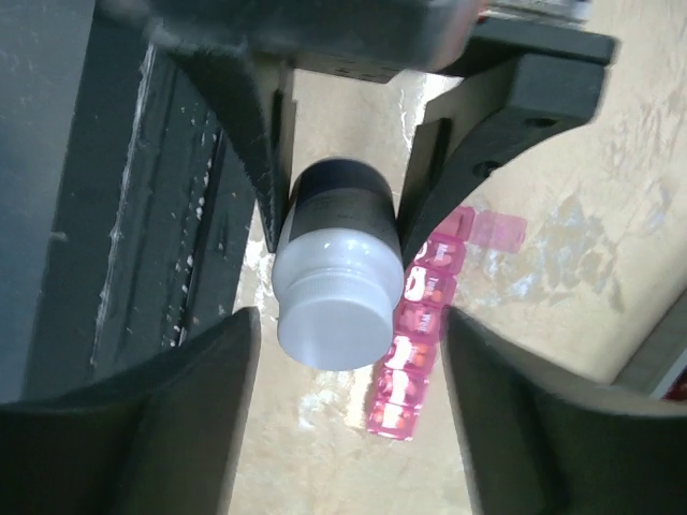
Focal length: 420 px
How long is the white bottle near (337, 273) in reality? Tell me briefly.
88 mm.

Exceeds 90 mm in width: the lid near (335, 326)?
No

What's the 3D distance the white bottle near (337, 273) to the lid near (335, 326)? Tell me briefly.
Estimated: 18 mm.

